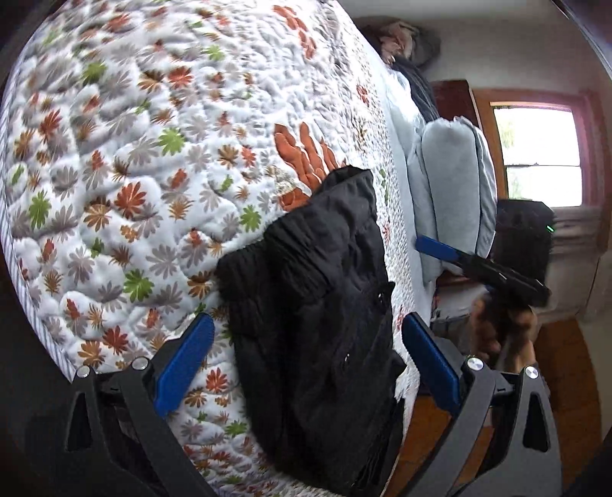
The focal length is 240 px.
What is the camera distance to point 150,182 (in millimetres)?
78

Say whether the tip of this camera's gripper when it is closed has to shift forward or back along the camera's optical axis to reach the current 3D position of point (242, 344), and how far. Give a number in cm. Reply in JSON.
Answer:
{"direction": "back", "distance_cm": 2.5}

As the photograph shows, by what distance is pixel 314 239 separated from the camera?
105mm

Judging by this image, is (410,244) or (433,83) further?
(433,83)

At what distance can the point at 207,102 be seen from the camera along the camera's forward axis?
0.09 m

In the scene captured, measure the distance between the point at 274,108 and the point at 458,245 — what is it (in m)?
1.04

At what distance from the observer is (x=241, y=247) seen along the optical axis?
4.71 inches

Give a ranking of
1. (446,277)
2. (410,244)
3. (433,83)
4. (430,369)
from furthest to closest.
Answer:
(446,277)
(433,83)
(410,244)
(430,369)

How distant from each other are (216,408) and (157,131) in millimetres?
141

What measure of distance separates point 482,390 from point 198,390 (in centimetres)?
12.2

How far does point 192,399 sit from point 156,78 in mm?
156

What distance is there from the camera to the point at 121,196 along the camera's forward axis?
0.07 m

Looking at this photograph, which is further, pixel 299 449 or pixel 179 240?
pixel 299 449

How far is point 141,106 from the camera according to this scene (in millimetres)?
68

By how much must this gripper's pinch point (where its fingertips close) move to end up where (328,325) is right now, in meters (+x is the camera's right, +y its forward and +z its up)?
(0.010, -0.024, 0.000)

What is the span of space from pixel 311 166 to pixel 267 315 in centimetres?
13.6

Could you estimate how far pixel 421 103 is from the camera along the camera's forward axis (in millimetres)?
1194

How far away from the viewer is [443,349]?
7.7cm

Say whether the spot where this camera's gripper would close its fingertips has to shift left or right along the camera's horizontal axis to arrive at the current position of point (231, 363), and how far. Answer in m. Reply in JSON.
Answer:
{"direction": "left", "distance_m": 0.041}

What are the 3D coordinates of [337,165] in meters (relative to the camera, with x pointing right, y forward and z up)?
(0.032, 0.241, 0.093)

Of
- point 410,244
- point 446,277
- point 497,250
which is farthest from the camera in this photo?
point 446,277

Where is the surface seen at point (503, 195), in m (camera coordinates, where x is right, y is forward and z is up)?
(1.749, 1.519, 0.498)

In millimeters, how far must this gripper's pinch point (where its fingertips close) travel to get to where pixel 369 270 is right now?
73

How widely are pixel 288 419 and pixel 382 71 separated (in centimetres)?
108.3

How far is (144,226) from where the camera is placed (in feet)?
0.26

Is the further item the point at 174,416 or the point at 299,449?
the point at 299,449

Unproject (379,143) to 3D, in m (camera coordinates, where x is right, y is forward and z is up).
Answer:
(0.171, 0.506, 0.258)
